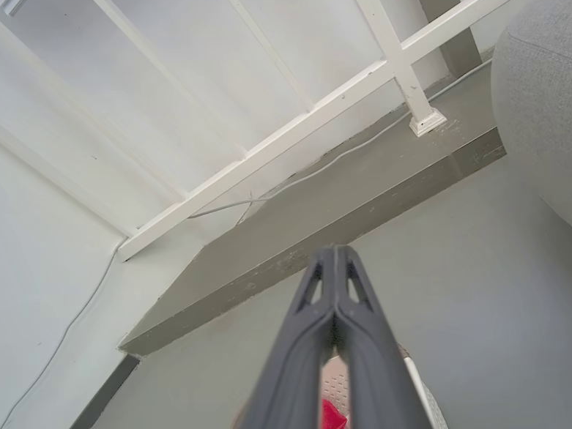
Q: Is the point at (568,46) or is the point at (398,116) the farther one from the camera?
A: point at (398,116)
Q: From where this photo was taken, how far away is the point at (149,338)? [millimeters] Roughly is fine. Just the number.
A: 1016
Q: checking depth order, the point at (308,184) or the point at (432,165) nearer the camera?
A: point at (432,165)
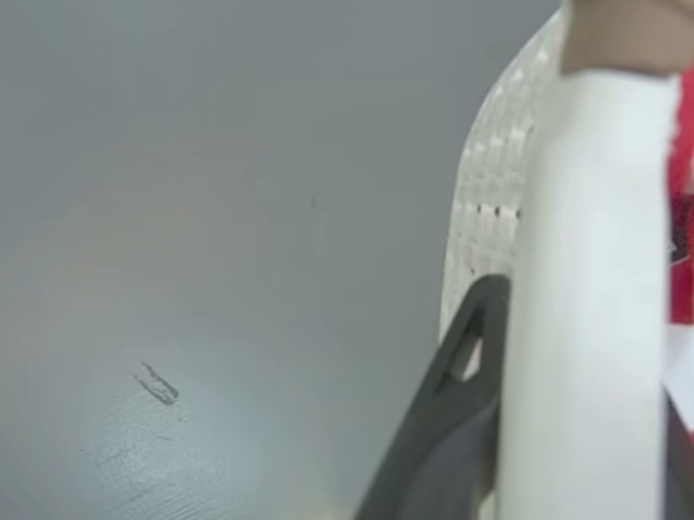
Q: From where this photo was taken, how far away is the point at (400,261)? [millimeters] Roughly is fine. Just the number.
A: 292
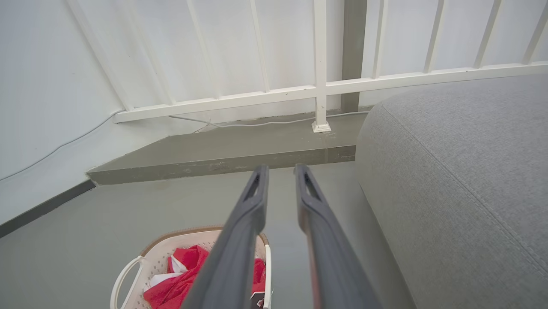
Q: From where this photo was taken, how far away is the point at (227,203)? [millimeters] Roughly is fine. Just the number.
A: 712
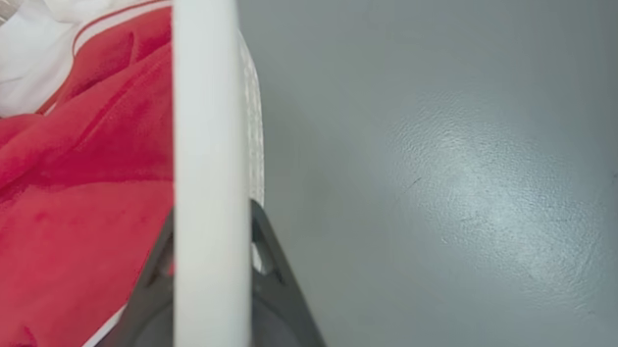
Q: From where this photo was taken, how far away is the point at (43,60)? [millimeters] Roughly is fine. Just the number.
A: 204
